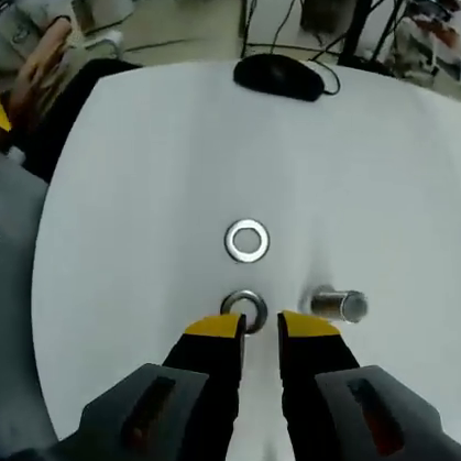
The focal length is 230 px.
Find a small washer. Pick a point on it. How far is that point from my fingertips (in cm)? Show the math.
Where the fingertips would meet: pixel (273, 303), depth ≈ 12.8 cm
Small washer: pixel (245, 223), depth ≈ 19.4 cm
Forward = object depth - fingertip depth = 19.4 - 12.8 = 6.6 cm
Right of the fingertips ≈ -1.8 cm
Down from the fingertips ≈ -4.3 cm
Straight-line distance = √(forward² + right² + down²) = √(6.6² + (-1.8)² + (-4.3)²) = 8.1 cm
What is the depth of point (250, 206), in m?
0.201
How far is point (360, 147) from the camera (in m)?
0.234
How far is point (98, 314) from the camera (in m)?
0.156
